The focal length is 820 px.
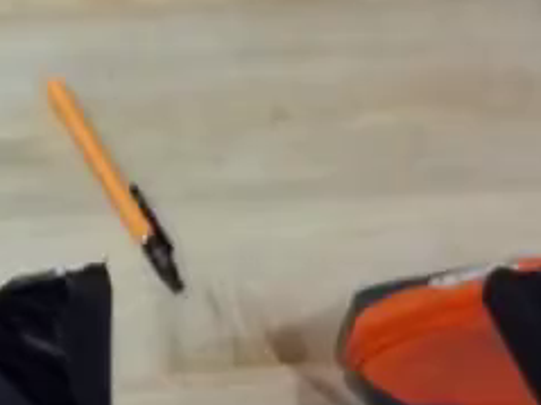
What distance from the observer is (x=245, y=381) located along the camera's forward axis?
42.2 cm

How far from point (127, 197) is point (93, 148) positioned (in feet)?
0.116

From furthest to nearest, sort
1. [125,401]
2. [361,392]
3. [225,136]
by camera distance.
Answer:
1. [225,136]
2. [361,392]
3. [125,401]

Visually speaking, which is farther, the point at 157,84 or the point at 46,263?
the point at 157,84

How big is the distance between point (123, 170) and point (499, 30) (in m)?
0.250

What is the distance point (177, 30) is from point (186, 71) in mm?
28

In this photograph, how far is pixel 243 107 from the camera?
19.06 inches

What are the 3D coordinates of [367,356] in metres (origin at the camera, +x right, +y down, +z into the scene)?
(0.044, 0.072, 0.398)

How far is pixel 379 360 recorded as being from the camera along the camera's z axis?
0.394 meters

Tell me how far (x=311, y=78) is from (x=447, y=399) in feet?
0.664

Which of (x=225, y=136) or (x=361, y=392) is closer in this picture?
(x=361, y=392)

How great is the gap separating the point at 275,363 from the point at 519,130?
0.672ft

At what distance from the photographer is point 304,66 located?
503mm

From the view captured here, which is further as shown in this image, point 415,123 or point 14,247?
point 415,123

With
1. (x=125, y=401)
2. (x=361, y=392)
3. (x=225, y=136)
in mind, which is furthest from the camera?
(x=225, y=136)

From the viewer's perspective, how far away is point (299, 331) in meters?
0.438

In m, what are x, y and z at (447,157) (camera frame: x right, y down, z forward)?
(0.098, -0.025, 0.498)

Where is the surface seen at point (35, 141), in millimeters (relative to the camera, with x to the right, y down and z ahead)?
(-131, -35, 448)

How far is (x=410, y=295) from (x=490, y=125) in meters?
0.146

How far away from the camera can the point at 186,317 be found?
42.8 centimetres

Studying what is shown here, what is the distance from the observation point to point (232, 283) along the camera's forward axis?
0.440 m

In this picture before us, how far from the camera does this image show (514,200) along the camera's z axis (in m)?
0.495

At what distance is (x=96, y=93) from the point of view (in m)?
0.468
